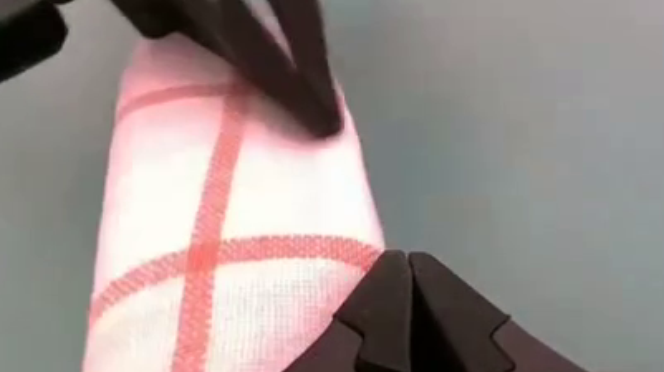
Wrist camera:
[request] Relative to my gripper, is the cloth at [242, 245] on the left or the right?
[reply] Left
